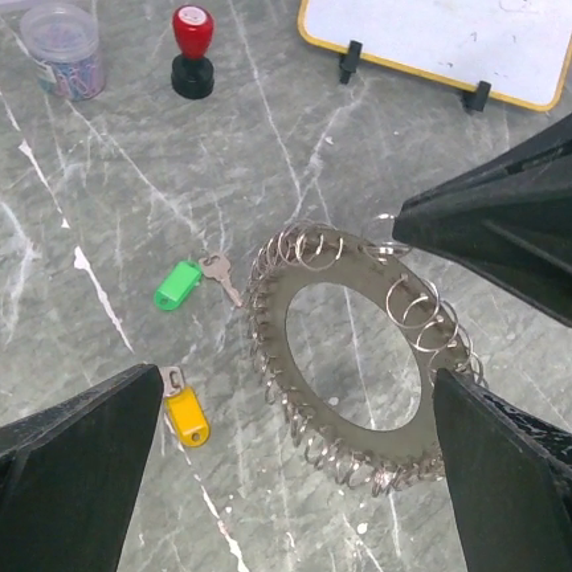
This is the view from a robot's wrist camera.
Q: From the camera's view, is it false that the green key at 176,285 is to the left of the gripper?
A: No
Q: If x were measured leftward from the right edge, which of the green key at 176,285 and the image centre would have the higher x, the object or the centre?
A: The object
